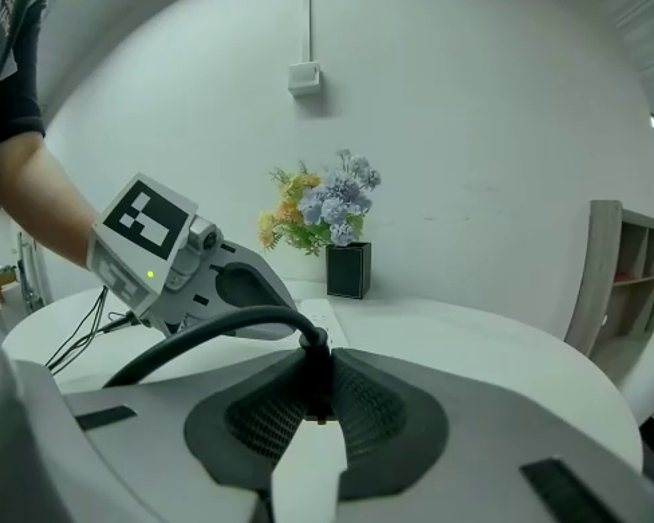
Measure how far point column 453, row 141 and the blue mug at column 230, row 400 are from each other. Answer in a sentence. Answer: I don't see any blue mug in this image.
Please tell me the depth of the dark vase as seen from the camera. Tell me briefly. Answer: Estimated at 45.8 cm.
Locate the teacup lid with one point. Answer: I'd need a view that shows the teacup lid, and this one doesn't.
